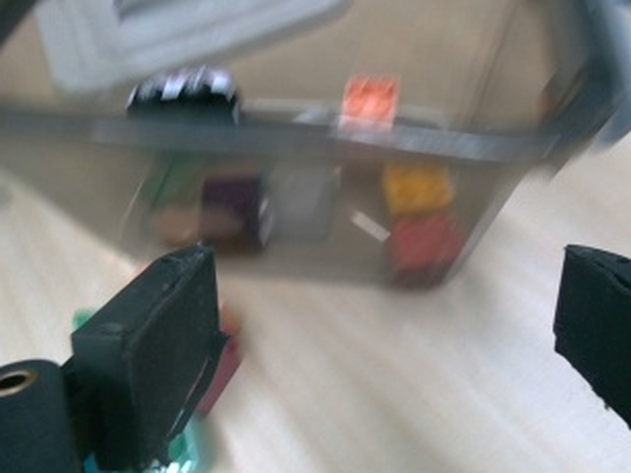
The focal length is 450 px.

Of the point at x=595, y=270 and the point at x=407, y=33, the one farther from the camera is the point at x=407, y=33.
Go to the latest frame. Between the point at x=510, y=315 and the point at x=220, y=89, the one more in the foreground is the point at x=510, y=315.
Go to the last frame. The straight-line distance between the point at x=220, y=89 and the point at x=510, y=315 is 19.8 centimeters.
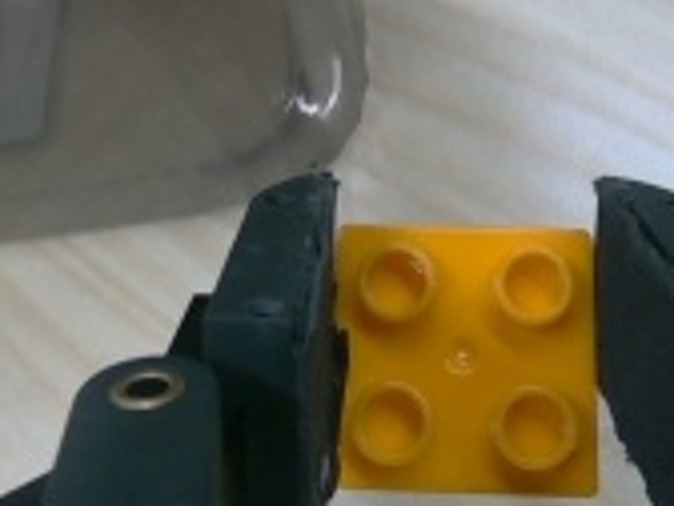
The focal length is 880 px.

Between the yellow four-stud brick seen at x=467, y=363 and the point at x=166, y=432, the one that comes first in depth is the point at x=166, y=432.
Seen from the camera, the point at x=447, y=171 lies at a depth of 18.3 centimeters.
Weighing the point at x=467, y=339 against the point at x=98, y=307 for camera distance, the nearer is the point at x=467, y=339.
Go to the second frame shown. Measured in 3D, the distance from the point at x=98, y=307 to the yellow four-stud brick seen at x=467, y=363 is 11.3 centimeters.
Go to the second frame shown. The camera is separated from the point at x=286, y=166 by 18.9 centimeters.
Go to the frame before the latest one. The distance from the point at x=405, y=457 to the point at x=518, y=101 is 15.9 centimeters.
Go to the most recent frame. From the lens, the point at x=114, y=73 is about 20.9 centimeters away.
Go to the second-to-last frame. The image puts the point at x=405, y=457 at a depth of 19.1 centimeters.
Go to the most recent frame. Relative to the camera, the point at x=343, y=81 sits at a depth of 19.5 centimeters.
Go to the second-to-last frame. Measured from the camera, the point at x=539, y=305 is 21.9 centimeters away.
